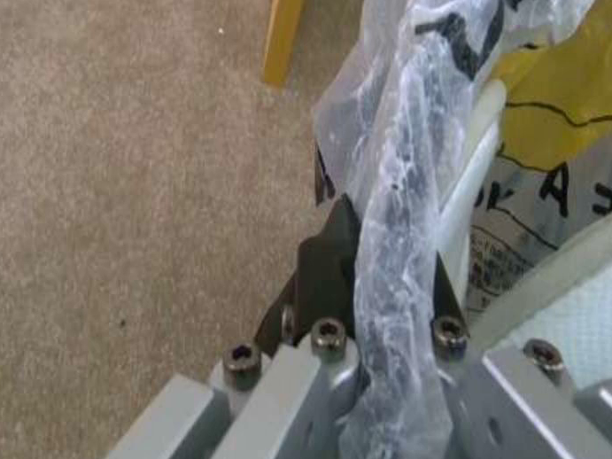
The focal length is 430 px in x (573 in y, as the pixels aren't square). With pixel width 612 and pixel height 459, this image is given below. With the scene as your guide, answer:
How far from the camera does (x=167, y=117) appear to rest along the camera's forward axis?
447mm

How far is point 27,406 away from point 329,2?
49.4 cm

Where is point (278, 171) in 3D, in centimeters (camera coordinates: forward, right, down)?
(45.9, -2.8, -4.6)

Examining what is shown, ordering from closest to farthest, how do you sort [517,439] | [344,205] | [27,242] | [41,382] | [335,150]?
1. [517,439]
2. [344,205]
3. [335,150]
4. [41,382]
5. [27,242]

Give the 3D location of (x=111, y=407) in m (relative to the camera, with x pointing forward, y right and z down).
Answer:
(0.333, -0.148, 0.102)

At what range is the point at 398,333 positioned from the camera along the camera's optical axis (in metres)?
0.103

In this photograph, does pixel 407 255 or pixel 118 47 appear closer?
pixel 407 255

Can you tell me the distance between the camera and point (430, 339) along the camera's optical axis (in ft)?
0.340

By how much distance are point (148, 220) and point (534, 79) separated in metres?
0.329

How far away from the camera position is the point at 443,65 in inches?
4.59

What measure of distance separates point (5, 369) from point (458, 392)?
34.6 cm

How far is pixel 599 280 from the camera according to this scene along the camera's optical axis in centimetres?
14.7

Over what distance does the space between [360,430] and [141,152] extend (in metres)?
0.378

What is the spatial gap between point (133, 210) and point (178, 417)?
347mm

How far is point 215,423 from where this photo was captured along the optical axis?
0.282 feet

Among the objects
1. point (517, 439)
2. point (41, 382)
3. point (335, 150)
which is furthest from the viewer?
point (41, 382)

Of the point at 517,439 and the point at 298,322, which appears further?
the point at 298,322

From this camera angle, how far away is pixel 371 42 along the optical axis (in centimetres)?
15.8

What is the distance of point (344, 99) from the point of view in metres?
0.163

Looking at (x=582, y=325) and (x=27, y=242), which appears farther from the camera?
(x=27, y=242)

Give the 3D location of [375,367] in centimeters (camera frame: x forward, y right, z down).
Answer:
(10.2, 1.7, 2.4)

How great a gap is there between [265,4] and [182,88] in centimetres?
15.4

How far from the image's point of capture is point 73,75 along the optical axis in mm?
436
